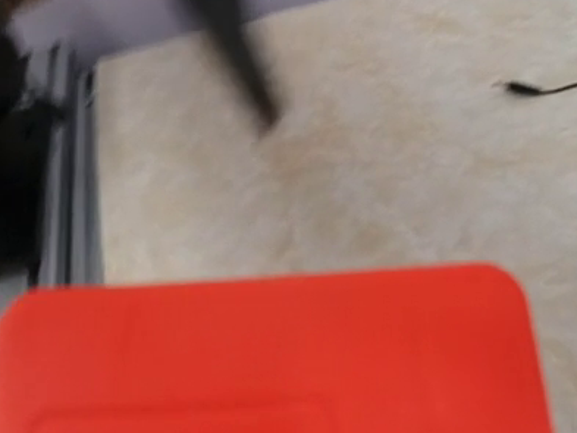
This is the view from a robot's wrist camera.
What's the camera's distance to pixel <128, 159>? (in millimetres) ~560 mm
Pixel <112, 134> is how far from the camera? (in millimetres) ~590 mm
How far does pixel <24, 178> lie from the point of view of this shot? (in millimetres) ~540 mm
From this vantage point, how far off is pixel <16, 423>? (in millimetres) ~72 mm
